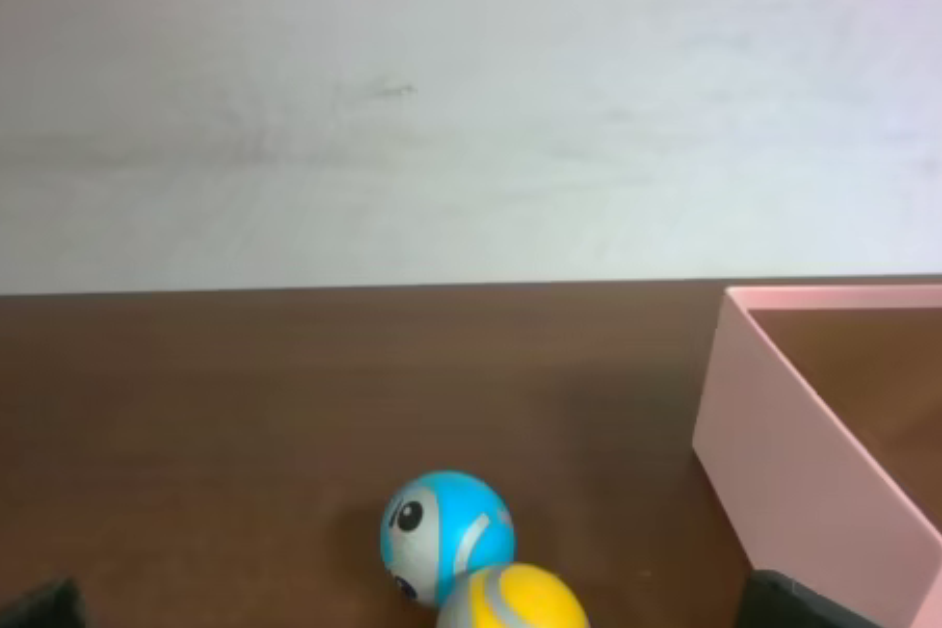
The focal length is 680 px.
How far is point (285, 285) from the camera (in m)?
0.631
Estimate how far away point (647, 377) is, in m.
0.473
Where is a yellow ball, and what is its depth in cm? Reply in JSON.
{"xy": [512, 622], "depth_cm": 23.3}
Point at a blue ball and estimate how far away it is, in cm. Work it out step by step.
Location: (448, 533)
Opposite edges: (387, 566), (497, 499)
Size in the image = √((497 - 387)² + (566 - 499)²) = 129 px
Actual size ≈ 5.5 cm
Depth = focal length × actual size / size in the image = 680 × 5.5 / 129 = 29.0 cm
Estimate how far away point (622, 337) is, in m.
0.526
